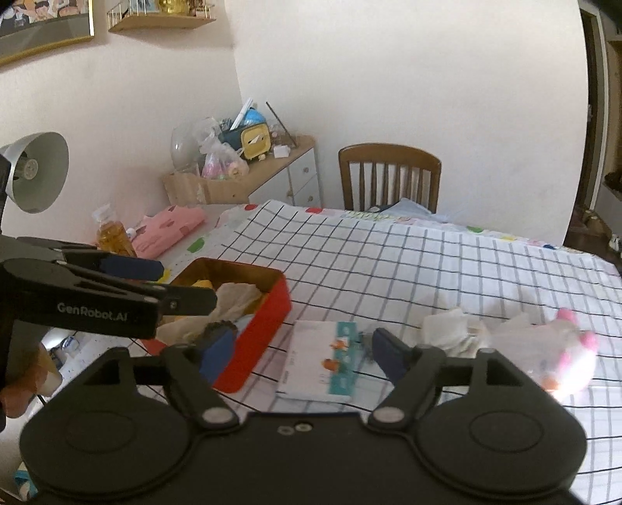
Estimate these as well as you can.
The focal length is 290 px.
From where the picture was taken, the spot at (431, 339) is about 330 millimeters away.
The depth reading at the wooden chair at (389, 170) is 1175 millimeters.
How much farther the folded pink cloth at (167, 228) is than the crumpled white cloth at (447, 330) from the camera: 403 millimeters.
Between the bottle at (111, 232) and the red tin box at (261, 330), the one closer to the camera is the red tin box.
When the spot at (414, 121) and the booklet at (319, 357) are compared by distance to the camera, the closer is the booklet at (319, 357).
